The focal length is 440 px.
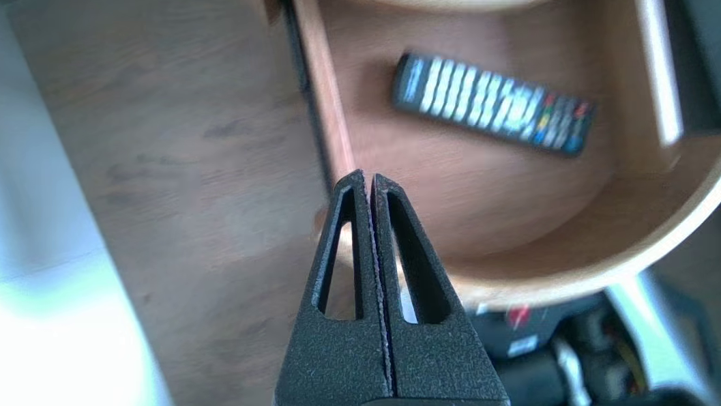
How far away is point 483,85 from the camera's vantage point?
15.68 inches

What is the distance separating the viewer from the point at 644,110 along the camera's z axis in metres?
0.386

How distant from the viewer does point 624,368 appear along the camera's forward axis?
2.370 feet

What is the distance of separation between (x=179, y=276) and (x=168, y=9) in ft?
1.779

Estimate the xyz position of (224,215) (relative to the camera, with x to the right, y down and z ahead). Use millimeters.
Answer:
(-284, 27, 897)

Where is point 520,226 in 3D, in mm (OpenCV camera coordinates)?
(150, 23, 427)

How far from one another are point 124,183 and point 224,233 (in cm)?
22.6

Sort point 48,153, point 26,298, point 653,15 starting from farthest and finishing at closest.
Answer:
point 48,153 > point 26,298 > point 653,15

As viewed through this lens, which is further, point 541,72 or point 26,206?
point 26,206

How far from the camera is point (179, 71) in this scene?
2.823 feet

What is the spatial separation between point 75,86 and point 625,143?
934 mm

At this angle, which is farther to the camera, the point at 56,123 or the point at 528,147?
the point at 56,123

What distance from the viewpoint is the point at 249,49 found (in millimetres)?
879

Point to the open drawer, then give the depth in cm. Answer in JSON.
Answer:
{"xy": [610, 251], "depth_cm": 34.9}

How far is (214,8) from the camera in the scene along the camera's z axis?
34.07 inches

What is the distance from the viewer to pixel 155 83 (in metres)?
0.858

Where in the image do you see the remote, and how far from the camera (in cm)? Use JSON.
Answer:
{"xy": [492, 103], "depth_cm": 40.2}

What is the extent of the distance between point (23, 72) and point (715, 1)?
127.3cm

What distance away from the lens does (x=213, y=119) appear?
0.877 m
